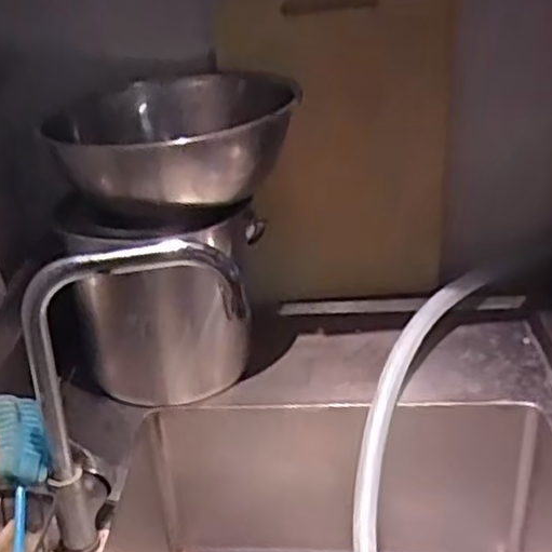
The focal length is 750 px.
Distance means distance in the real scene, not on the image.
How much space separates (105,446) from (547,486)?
617 mm

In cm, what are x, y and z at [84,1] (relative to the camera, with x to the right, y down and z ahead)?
(-29.7, -42.0, 119.3)

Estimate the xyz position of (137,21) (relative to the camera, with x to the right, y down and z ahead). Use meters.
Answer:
(-0.214, -0.385, 1.184)

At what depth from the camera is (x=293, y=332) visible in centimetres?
119.3

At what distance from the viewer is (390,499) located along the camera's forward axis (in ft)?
3.536

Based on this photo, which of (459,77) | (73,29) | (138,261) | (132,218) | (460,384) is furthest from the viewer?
(73,29)

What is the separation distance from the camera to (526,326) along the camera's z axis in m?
1.125

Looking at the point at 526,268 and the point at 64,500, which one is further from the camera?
the point at 526,268

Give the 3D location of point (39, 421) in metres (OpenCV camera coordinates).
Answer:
(-0.239, 0.147, 0.728)

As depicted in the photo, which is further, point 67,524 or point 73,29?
point 73,29

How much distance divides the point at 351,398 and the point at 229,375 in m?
0.244

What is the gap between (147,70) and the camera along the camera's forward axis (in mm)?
1308

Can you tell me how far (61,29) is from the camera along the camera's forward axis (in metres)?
1.289

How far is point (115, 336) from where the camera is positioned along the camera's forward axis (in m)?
1.099

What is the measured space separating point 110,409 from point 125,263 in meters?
0.425

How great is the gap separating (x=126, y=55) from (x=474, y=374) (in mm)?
754

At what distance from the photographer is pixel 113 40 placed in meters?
1.256

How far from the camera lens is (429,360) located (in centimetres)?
106.0

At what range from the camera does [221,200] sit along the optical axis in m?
0.981

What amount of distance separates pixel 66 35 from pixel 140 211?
0.557 meters

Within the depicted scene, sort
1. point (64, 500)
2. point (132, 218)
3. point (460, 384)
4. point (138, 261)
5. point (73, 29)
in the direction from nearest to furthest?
point (138, 261) < point (64, 500) < point (132, 218) < point (460, 384) < point (73, 29)

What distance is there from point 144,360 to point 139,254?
516 millimetres

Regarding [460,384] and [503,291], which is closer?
[460,384]
